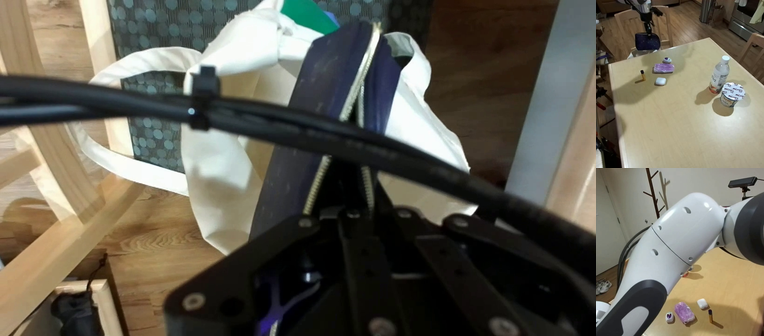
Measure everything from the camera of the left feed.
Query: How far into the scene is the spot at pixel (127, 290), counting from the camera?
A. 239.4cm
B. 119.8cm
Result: B
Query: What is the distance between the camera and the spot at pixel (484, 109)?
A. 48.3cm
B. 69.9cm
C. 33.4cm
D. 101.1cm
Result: D
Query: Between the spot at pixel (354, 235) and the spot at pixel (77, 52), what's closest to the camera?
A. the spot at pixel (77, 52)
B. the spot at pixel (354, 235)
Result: B
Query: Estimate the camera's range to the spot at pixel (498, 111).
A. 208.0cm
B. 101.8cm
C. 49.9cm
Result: B
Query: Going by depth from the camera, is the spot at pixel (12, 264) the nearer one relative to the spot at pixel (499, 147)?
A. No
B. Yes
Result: B
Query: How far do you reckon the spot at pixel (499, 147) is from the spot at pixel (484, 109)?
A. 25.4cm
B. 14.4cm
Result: B
